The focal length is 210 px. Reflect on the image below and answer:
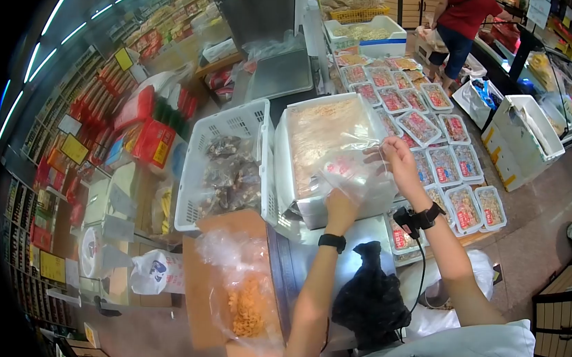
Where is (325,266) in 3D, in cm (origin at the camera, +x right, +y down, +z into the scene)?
(7.2, 16.7, 37.4)

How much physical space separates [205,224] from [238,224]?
0.314ft

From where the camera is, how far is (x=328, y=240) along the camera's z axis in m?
0.407

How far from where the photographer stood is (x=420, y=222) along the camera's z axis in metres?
0.326

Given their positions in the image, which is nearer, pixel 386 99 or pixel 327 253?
pixel 327 253

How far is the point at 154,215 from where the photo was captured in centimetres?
144.0

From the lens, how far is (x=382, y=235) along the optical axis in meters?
0.596

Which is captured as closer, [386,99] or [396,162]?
[396,162]

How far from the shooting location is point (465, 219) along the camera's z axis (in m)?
0.519

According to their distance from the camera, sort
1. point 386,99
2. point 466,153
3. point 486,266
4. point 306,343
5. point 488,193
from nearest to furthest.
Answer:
point 306,343 → point 486,266 → point 488,193 → point 466,153 → point 386,99

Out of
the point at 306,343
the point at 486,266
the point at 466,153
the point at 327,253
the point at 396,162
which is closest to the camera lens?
the point at 306,343

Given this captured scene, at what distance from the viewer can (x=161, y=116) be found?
5.727 feet

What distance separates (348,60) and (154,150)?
1.470 m

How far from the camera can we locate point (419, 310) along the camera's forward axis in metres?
0.497

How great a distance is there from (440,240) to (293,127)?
0.568 metres

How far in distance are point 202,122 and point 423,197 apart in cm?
82.5

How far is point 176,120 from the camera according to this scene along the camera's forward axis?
76.18 inches

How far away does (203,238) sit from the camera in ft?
1.729

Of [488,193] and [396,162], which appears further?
[488,193]

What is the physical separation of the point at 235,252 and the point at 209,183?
12.14 inches

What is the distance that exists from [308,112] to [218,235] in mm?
517

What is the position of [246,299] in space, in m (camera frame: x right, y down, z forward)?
(-0.143, 0.389, 0.603)

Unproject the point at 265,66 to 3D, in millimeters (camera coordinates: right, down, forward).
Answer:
(-107, -504, 869)
